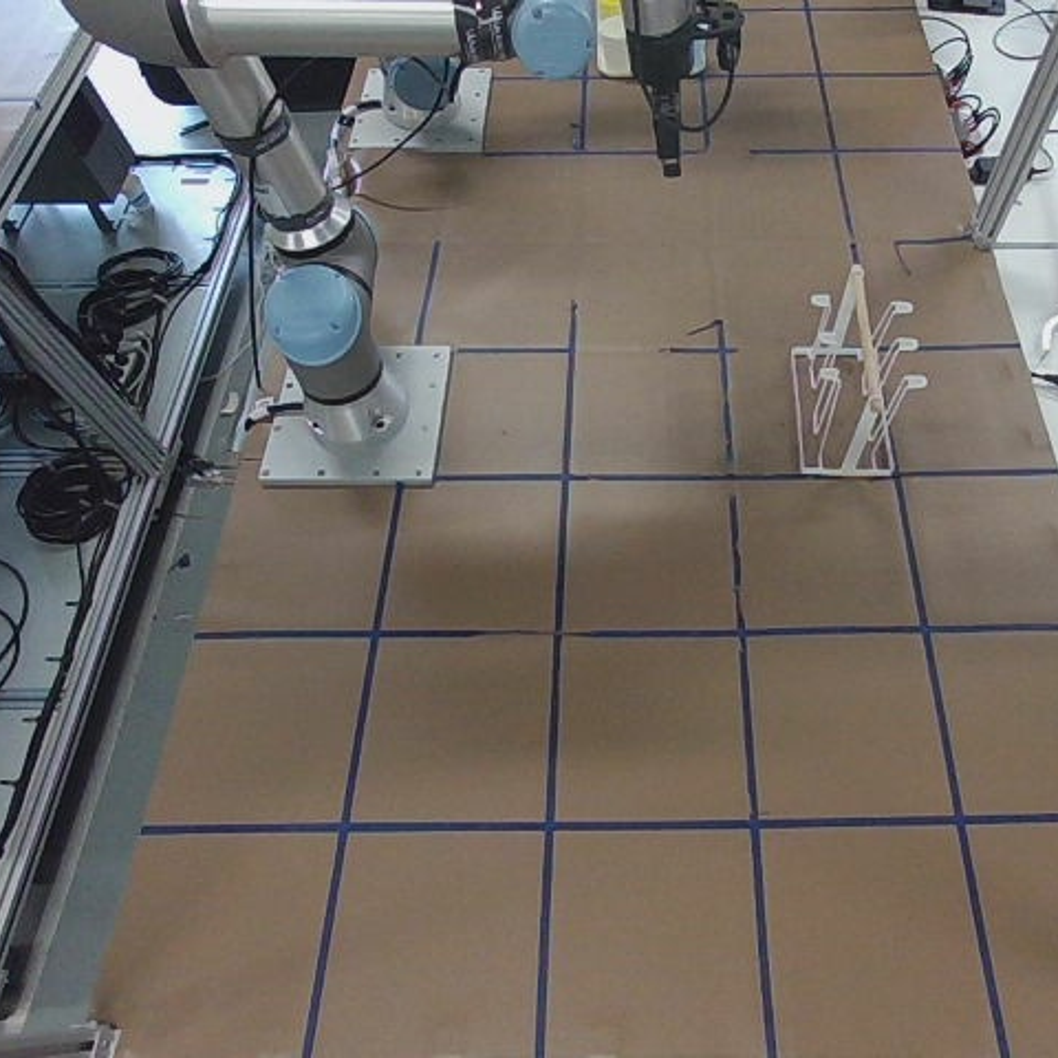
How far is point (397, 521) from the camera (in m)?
1.15
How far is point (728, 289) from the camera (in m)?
1.36
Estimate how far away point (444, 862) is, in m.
0.93
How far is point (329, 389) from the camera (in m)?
1.09
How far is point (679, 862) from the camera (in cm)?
92.7
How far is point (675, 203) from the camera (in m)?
1.47
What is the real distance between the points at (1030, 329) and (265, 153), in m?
1.21
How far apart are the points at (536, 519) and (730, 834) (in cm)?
49.1
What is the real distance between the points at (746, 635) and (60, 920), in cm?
158.0
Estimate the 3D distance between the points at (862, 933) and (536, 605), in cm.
54.9
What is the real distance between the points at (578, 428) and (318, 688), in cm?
51.2
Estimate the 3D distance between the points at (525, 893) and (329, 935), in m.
0.22
